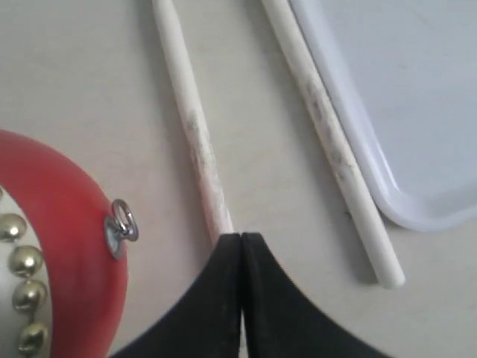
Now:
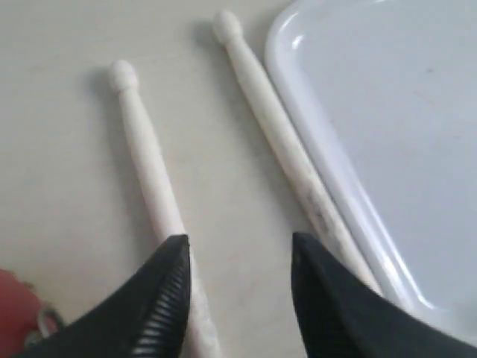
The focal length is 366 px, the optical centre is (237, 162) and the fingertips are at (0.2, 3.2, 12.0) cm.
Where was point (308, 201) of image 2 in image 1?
[307, 92]
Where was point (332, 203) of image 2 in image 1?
[327, 97]
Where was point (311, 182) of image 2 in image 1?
[310, 76]
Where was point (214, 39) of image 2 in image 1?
out of view
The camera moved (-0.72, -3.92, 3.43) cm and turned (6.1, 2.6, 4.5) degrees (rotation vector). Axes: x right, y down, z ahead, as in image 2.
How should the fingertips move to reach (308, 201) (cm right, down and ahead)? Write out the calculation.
In image 1: (307, 92)
Lens distortion: small
Corrected for the turn = (307, 92) rotated by (-6.1, -2.6, -4.5) degrees = (285, 128)
Disparity in y = 128 - 201 = -73 px
Pixels from centre = 128 - 162 = -34 px
Depth = (focal length * move down - pixels from centre * move ahead) / disparity = (366 * (-3.92) - (-34) * 3.43) / (-73) = (-1434.72 - (-116.62)) / (-73) = -1318.1 / (-73) = 18.1 cm
Right of the camera = (x - centre x) * depth / focal length = (308 - 237) * 18.1 / 366 = 3.5 cm
Down from the camera = (y - centre y) * depth / focal length = (201 - 162) * 18.1 / 366 = 1.9 cm
From the fingertips = (right, down, depth) - fingertips = (3.5, 1.9, 18.1) - (0.2, 3.2, 12.0) = (3.3, -1.3, 6.1) cm
Would closing now pinch that exact spot? no
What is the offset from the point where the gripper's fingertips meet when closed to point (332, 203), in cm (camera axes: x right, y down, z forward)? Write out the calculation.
In image 1: (327, 97)
Lens distortion: small
Corrected for the turn = (327, 97) rotated by (-6.1, -2.6, -4.5) degrees = (305, 131)
Disparity in y = 131 - 203 = -72 px
Pixels from centre = 131 - 162 = -31 px
Depth = (focal length * move down - pixels from centre * move ahead) / disparity = (366 * (-3.92) - (-31) * 3.43) / (-72) = (-1434.72 - (-106.33)) / (-72) = -1328.39 / (-72) = 18.4 cm
Right of the camera = (x - centre x) * depth / focal length = (332 - 237) * 18.4 / 366 = 4.8 cm
Down from the camera = (y - centre y) * depth / focal length = (203 - 162) * 18.4 / 366 = 2.1 cm
From the fingertips = (right, down, depth) - fingertips = (4.8, 2.1, 18.4) - (0.2, 3.2, 12.0) = (4.6, -1.1, 6.4) cm
Would closing now pinch that exact spot? no
